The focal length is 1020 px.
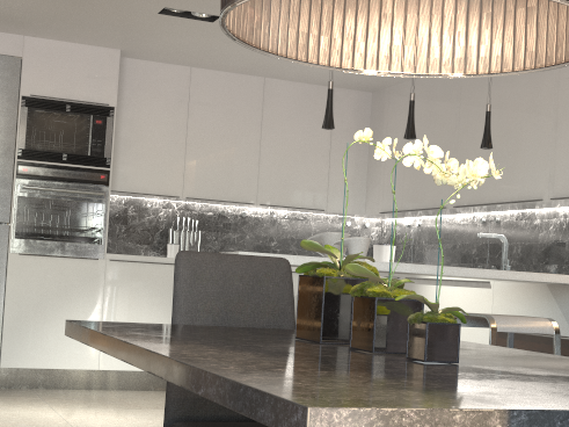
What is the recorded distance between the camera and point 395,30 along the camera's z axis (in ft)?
6.88

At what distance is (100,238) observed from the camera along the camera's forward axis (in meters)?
7.46

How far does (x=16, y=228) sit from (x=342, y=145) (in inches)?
108

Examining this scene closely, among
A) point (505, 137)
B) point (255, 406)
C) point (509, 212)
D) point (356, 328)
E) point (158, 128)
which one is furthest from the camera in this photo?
point (158, 128)

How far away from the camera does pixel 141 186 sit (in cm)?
783

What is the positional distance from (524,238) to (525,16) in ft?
16.9

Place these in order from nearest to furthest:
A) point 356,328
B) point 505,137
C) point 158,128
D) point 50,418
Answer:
point 356,328 → point 50,418 → point 505,137 → point 158,128

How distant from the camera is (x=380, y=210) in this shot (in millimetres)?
8244

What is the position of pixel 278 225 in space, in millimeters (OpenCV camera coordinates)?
(-47, 104, 8585)

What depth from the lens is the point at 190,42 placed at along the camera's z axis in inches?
282

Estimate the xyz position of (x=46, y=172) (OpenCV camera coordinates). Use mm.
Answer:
(-1697, -292, 7331)

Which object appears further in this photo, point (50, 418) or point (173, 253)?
point (173, 253)

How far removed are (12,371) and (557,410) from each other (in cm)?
645

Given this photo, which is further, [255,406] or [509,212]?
[509,212]

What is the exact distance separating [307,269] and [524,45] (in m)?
0.68

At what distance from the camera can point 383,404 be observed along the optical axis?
1.19 m

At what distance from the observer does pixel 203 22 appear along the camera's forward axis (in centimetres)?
658

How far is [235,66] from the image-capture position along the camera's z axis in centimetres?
789

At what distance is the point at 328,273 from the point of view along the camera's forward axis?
2.26 metres

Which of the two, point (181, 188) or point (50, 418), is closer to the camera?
point (50, 418)

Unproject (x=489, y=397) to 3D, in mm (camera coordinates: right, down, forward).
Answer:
(271, 243, 1339)

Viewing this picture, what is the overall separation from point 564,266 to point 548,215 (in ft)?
1.28

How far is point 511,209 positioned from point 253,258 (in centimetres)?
419
